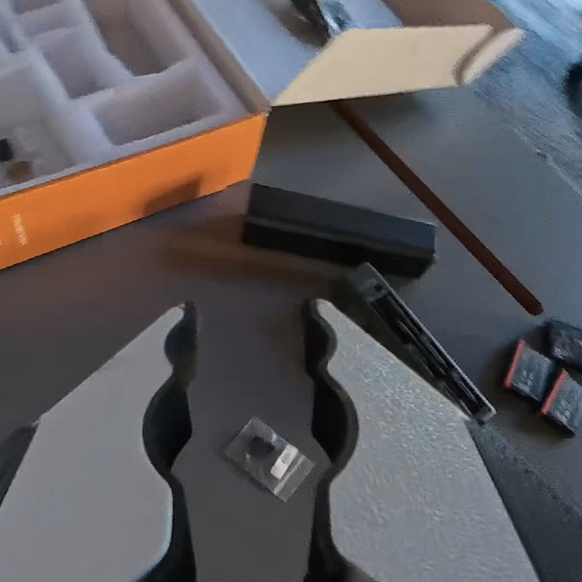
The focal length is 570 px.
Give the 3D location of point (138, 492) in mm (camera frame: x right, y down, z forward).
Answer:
(-22, 29, 78)

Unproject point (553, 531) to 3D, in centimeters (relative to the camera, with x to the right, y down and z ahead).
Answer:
(3.5, 3.2, 7.4)

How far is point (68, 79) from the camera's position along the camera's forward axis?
55.6 centimetres

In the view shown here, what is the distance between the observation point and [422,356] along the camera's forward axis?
1.586 feet

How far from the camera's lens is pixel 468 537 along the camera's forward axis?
0.073 metres

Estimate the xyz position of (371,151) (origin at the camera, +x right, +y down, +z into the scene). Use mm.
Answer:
(86, -147, 654)

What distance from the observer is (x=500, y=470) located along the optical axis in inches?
3.32

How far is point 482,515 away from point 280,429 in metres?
0.399

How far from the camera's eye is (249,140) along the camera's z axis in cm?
53.9

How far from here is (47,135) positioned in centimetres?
55.3

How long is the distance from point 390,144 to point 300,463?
0.382m

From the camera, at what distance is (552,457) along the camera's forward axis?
0.503 metres

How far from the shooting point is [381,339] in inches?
19.64

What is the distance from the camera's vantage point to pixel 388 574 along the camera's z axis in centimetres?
6.7
